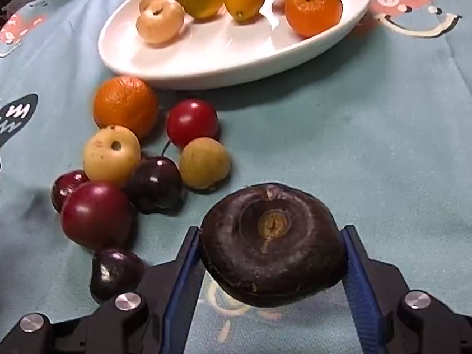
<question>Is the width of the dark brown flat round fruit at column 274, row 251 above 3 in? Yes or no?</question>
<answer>no</answer>
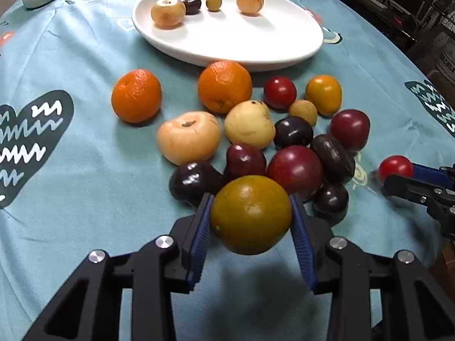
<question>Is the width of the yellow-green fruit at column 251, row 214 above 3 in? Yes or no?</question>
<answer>no</answer>
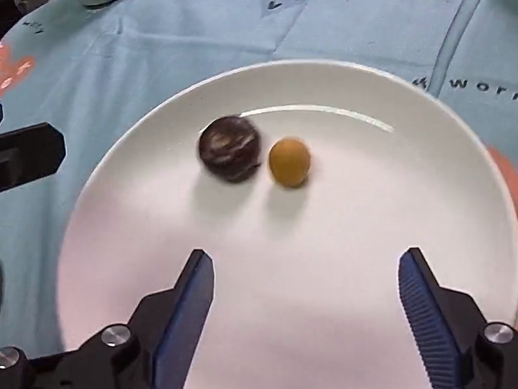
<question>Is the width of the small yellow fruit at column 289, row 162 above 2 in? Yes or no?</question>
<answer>no</answer>
